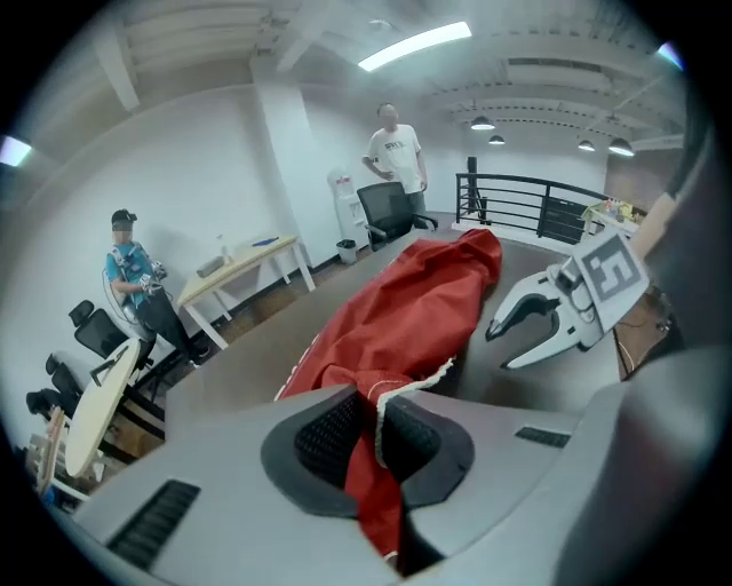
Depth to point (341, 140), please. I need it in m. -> roughly 2.111 metres
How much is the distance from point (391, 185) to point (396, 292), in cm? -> roughly 151.4 centimetres
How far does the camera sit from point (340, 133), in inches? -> roughly 80.7 inches
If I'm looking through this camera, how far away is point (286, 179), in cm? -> roughly 165.0 centimetres
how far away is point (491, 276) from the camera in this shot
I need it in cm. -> roughly 39.7 centimetres
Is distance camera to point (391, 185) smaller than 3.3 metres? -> yes
